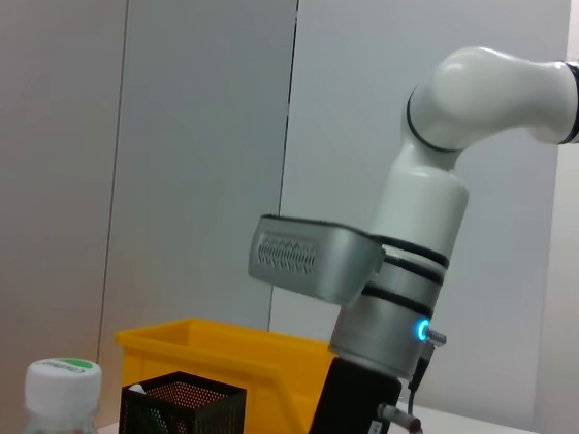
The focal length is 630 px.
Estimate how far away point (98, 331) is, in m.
0.69
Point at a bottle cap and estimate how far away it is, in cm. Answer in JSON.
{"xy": [64, 382], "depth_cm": 27.0}
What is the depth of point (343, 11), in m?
1.00
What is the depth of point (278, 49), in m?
0.99
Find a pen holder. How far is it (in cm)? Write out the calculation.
Location: (179, 423)
Endpoints: (120, 418), (245, 418)
Apparent size = 245 - 120 = 125 px
True size ≈ 9.8 cm
Depth = focal length · true size / apparent size = 630 · 9.8 / 125 = 49.4 cm
